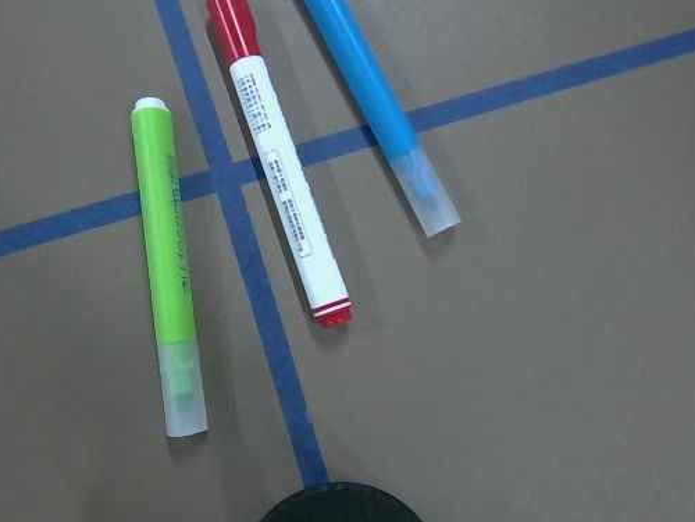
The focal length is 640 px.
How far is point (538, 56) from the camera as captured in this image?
283mm

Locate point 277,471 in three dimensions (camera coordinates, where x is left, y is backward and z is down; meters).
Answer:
(0.027, -0.253, 0.082)

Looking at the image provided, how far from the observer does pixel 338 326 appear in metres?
0.262

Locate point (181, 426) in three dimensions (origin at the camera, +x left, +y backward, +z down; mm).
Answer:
(62, -241, 62)

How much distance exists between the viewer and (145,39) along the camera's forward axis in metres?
0.268

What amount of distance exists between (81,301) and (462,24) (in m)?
0.198

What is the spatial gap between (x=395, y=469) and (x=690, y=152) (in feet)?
0.608

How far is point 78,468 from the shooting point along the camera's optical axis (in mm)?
246

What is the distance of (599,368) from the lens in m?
0.269

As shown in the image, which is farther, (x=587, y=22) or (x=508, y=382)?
(x=587, y=22)

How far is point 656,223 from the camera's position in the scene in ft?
0.915

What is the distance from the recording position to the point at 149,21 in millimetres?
269

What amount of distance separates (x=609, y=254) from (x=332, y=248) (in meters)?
0.117

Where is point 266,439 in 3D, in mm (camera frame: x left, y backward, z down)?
(32, -254, 70)

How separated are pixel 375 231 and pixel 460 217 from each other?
0.036 metres

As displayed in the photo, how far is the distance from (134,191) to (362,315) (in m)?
0.106

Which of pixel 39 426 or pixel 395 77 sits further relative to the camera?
pixel 395 77

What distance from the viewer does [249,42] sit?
0.855 ft

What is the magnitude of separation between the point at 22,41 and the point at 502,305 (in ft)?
0.747

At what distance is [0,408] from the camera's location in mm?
246

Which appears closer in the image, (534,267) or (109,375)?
(109,375)
